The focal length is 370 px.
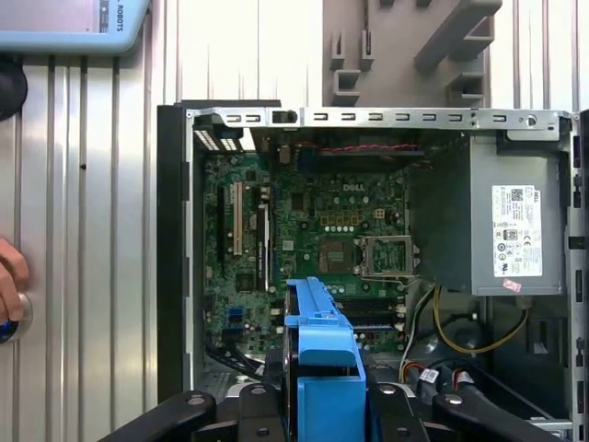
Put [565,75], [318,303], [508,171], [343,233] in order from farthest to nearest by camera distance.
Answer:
[565,75] > [343,233] > [508,171] > [318,303]

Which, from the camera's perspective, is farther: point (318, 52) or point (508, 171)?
point (318, 52)

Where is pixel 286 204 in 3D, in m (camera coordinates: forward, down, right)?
(0.445, -0.026, -0.008)

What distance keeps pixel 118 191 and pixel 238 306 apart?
0.685 ft

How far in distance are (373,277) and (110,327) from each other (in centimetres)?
33.1

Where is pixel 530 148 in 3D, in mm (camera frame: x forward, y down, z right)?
(305, -66, 201)

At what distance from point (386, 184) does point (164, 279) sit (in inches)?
11.30

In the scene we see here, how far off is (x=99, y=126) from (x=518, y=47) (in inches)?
21.76

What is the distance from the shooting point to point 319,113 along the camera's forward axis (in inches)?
11.37

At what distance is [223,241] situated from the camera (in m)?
0.436

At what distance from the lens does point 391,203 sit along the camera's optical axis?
1.469ft

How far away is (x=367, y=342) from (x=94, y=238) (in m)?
0.362

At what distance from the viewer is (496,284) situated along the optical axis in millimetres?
307

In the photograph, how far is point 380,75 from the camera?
462 millimetres

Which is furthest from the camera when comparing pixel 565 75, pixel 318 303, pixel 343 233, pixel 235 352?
pixel 565 75

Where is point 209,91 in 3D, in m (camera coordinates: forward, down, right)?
(0.462, -0.171, -0.106)

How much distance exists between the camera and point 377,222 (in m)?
0.447

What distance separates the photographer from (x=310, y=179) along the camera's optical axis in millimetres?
446

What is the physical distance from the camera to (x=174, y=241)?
0.283 metres

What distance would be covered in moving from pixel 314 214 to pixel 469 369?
0.255 m

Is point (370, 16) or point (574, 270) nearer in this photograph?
point (574, 270)

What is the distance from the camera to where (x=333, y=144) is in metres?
0.307

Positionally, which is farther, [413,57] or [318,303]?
[413,57]
